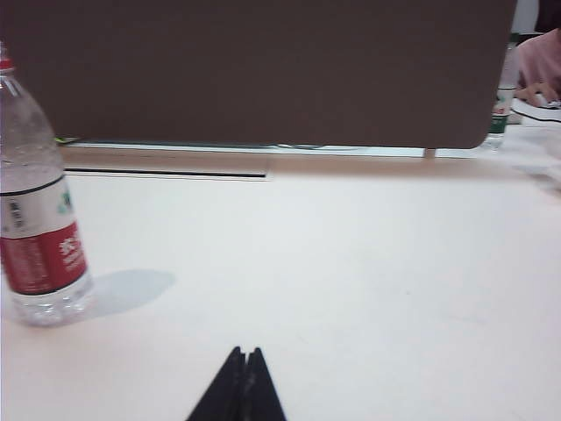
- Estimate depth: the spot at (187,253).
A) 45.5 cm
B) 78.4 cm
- A) 45.5 cm
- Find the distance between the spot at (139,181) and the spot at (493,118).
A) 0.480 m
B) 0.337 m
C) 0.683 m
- C) 0.683 m
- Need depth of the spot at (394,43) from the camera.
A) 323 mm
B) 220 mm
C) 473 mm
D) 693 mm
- D) 693 mm
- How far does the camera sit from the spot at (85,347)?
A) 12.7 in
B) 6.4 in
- A) 12.7 in
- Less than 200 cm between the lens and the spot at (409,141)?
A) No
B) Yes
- B) Yes
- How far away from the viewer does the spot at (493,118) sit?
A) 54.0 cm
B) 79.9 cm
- B) 79.9 cm
